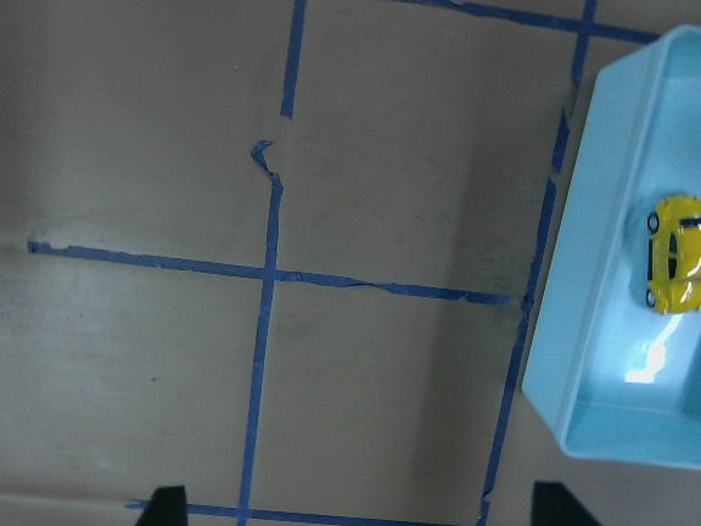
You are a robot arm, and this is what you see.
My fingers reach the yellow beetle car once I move 290 millimeters right, 90 millimeters up and 319 millimeters forward.
